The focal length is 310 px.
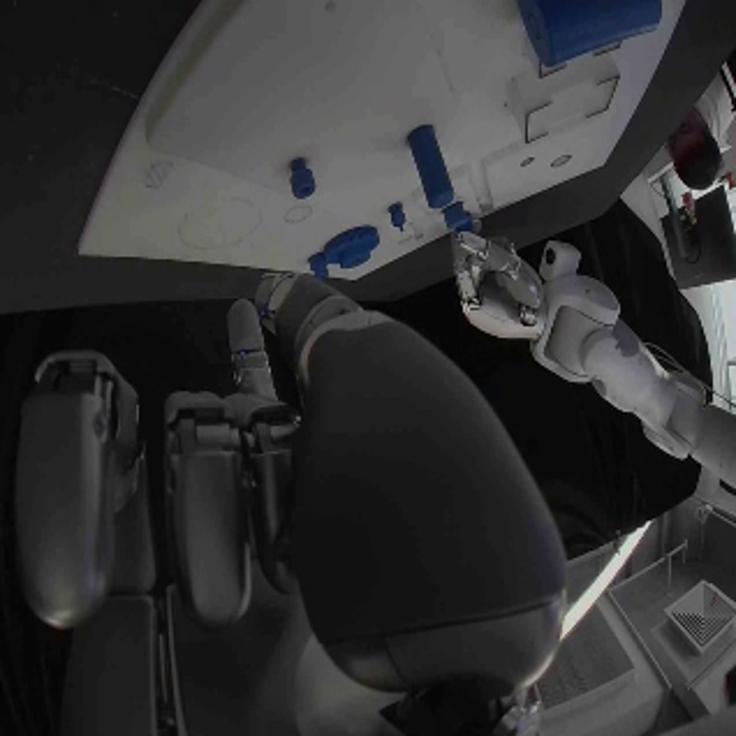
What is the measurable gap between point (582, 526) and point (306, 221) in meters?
1.692

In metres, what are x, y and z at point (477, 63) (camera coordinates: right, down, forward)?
(0.063, -0.129, 0.134)

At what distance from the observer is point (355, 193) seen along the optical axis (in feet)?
0.694

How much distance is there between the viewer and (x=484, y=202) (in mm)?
336

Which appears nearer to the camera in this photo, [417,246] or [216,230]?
[216,230]

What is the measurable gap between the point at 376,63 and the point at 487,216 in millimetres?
343

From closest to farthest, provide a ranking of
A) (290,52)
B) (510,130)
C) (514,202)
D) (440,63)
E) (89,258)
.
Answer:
(290,52), (440,63), (89,258), (510,130), (514,202)

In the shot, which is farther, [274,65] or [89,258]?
[89,258]

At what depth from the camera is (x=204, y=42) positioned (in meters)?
0.071

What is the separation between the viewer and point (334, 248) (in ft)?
0.995

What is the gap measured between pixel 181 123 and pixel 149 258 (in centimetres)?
14.6

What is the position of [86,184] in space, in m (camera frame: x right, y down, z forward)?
(-0.141, -0.077, 0.107)

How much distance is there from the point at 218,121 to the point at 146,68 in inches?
1.41

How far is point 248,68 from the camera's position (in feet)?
0.275

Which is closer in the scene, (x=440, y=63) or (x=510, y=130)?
(x=440, y=63)

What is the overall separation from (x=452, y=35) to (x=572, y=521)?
165.1cm

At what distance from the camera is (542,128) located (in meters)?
0.173

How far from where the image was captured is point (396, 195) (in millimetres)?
252

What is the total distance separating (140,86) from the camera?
8.4 centimetres

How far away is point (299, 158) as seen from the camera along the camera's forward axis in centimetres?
14.5

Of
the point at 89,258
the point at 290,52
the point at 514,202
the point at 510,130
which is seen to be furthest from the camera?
the point at 514,202

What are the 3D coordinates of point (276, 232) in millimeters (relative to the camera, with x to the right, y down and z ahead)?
(-74, -91, 244)

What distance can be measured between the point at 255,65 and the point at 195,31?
2.4 cm
